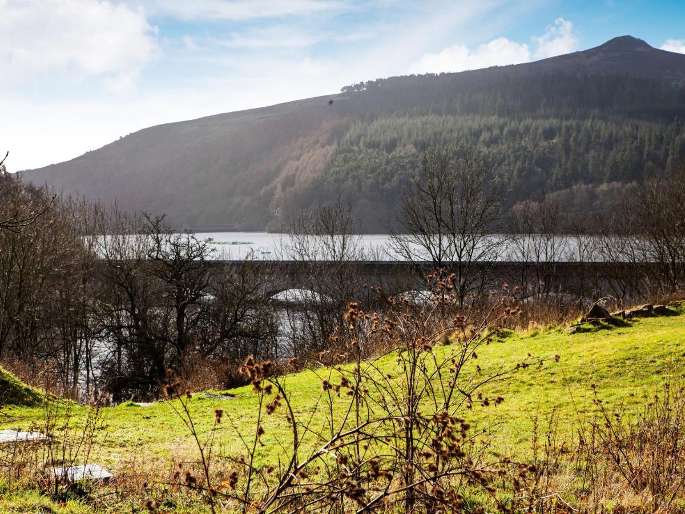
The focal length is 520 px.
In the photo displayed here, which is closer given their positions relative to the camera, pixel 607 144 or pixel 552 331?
pixel 552 331

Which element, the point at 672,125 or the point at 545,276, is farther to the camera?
the point at 672,125

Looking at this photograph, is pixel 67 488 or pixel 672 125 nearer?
pixel 67 488

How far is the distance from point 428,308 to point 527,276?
26237 mm

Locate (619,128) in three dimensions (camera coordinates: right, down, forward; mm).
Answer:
(39953, -18515, 75647)

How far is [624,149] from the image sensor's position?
68333 mm

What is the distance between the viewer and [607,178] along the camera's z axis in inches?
2533

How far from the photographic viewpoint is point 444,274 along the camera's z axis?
26722 millimetres

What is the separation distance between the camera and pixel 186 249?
83.1 feet

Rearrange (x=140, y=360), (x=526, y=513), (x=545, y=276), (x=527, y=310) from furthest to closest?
1. (x=545, y=276)
2. (x=140, y=360)
3. (x=527, y=310)
4. (x=526, y=513)

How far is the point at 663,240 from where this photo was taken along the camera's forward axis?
26994 millimetres

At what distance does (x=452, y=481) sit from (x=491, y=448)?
1.61m

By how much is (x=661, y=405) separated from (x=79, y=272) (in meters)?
29.5

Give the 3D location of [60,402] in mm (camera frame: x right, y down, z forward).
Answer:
(-5957, 3065, 11044)

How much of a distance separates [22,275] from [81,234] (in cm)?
1293

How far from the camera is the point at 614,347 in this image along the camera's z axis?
35.2ft

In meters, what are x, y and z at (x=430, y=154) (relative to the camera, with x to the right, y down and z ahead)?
(4.36, -5.07, 25.88)

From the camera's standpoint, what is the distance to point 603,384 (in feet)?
29.2

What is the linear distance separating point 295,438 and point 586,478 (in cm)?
347

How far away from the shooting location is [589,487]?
15.0 feet

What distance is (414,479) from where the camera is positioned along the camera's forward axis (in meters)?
4.00

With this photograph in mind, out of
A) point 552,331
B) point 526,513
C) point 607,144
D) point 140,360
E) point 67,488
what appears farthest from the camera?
point 607,144

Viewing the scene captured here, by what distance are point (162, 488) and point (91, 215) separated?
33.5 meters
